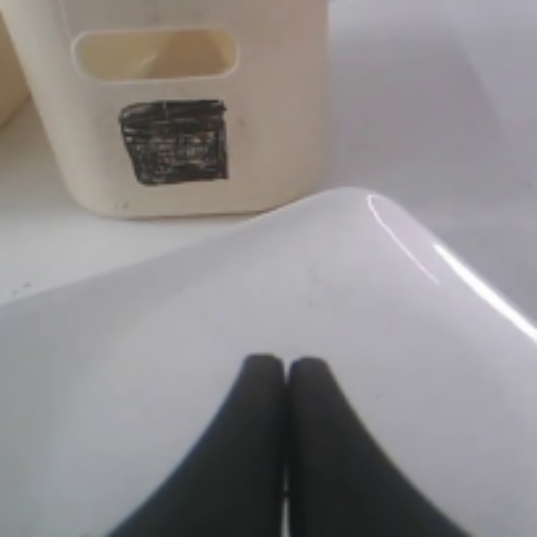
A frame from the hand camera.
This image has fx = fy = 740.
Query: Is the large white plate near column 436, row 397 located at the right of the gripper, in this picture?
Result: Yes
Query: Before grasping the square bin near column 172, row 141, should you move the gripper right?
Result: No
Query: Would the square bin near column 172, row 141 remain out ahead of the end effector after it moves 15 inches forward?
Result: No
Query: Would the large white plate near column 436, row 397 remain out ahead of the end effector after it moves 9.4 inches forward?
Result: No
